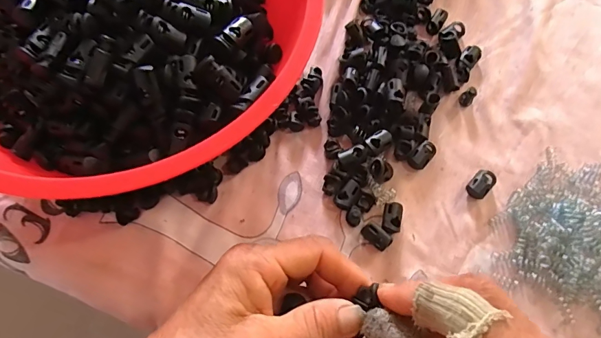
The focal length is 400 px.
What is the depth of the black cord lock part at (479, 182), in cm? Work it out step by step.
Edges: (491, 171), (470, 196)
True span ≈ 2.3 cm
Span in the image = sqrt((491 - 470)^2 + (196 - 171)^2) = 33 px
Distance from the camera = focal length * true span / span in the image = 400 * 2.3 / 33 = 27.9 cm
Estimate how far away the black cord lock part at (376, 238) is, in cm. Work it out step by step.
Edges: (363, 226), (389, 246)
True span ≈ 2.1 cm
Span in the image = sqrt((389 - 363)^2 + (246 - 226)^2) = 33 px
Distance from the camera = focal length * true span / span in the image = 400 * 2.1 / 33 = 25.5 cm
